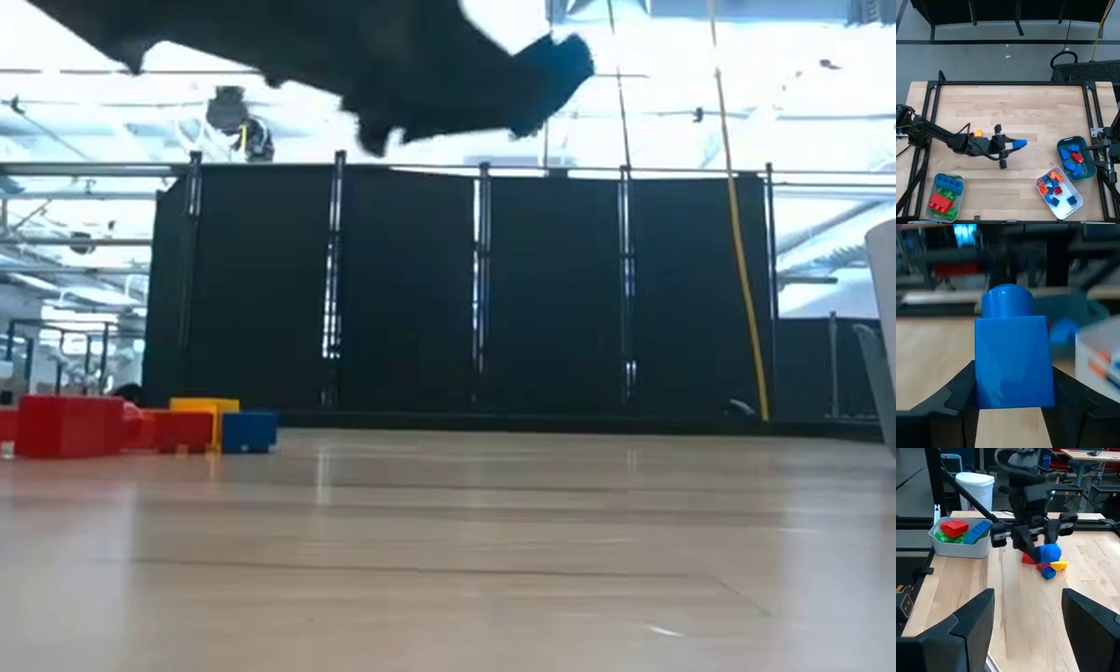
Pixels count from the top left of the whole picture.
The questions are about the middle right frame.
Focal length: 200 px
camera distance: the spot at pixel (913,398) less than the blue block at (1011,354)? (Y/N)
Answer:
N
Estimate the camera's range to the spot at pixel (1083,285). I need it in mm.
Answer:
473 millimeters
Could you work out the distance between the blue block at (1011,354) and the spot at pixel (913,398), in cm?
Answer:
30.3 centimeters
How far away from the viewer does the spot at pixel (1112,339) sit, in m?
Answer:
0.355 meters
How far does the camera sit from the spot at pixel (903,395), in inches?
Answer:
13.0 inches
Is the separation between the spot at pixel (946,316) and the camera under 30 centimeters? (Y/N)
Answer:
N
